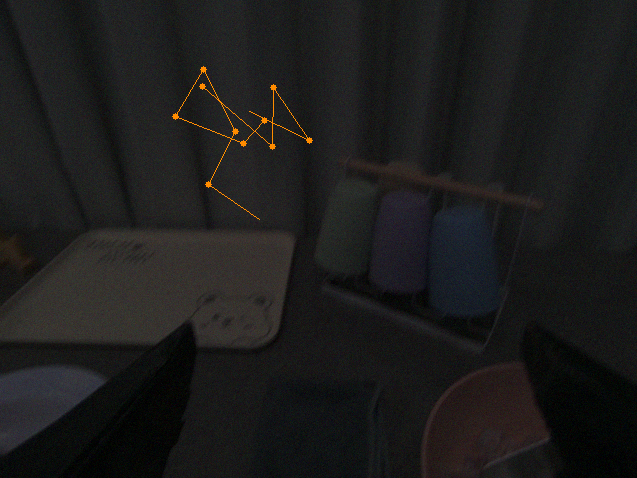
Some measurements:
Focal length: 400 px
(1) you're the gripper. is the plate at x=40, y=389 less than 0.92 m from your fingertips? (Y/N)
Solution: Y
